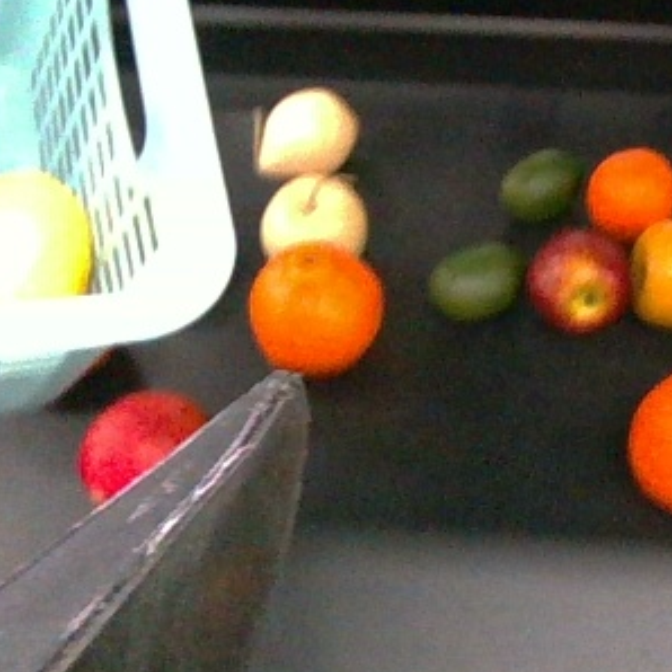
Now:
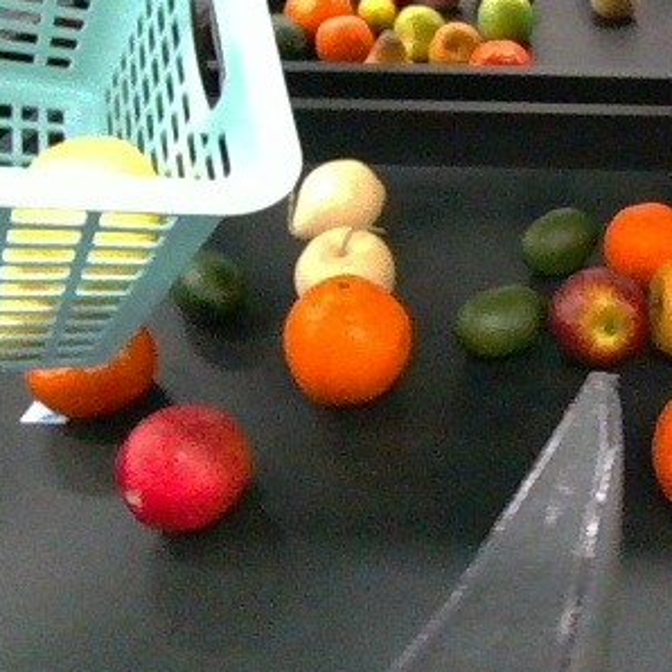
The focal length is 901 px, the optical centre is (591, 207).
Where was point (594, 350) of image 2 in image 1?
[573, 322]
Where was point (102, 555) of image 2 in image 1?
hidden
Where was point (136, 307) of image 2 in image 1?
[67, 365]
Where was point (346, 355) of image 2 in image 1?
[313, 333]
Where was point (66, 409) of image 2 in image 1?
hidden
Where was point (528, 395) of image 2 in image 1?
[504, 365]
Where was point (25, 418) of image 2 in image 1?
out of view
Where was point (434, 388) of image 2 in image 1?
[407, 355]
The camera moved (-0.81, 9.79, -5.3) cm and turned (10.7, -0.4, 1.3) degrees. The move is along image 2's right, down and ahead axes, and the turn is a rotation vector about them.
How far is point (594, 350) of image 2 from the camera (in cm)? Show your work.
Same point in image 1: (573, 322)
Lens distortion: small
With the camera's turn undone = (573, 322) rotated by (-10.7, 0.4, -1.3) degrees = (583, 500)
Disparity in y = 500 - 350 = 150 px
Pixels from centre = 500 - 207 = 293 px
Depth = (focal length * move down - pixels from centre * move ahead) / disparity = (901 * 9.79 - 293 * (-5.3)) / 150 = (8820.79 - (-1552.9)) / 150 = 10373.69 / 150 = 69.2 cm
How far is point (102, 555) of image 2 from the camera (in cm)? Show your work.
Same point in image 1: hidden, so can't triangulate
Depth ≈ 56.9 cm
